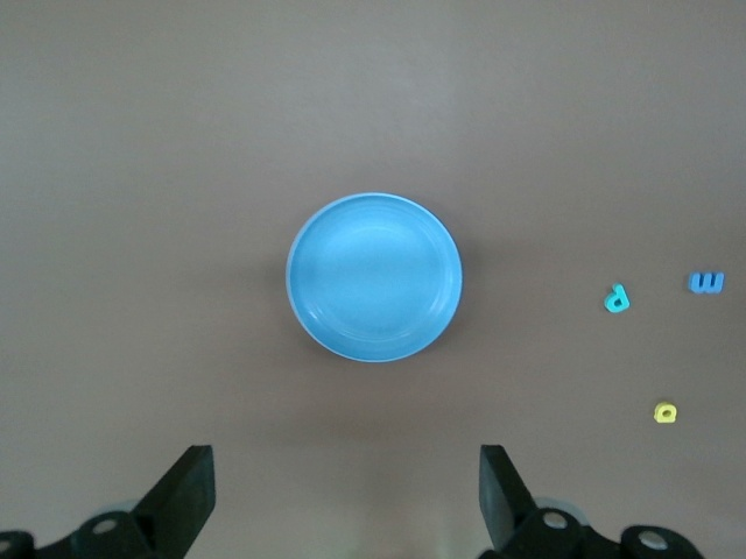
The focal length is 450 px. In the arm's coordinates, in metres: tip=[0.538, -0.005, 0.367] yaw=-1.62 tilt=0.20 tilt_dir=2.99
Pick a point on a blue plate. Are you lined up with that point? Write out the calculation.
Blue plate: pixel (374, 262)
Spot straight below the gripper: (373, 247)
Error right in the image: about 0.001 m
Error up in the image: about -0.018 m
Image right, in the arm's axes = (cos(yaw), sin(yaw)) = (cos(-1.62), sin(-1.62)) = (-0.049, -0.999)
Image up, in the arm's axes = (-sin(yaw), cos(yaw)) = (0.999, -0.049)
Move = error right * image right + error up * image up = 0.001 * (-0.049, -0.999) + (-0.018) * (0.999, -0.049) = (-0.018, 0.000) m
Goal = tip + move = (0.538, -0.005) + (-0.018, 0.000) = (0.520, -0.005) m
Length of the move = sqrt((-0.018)^2 + 0.000^2) = 0.018 m
Lined up (within 0.02 m)? 0.018 < 0.02, so yes
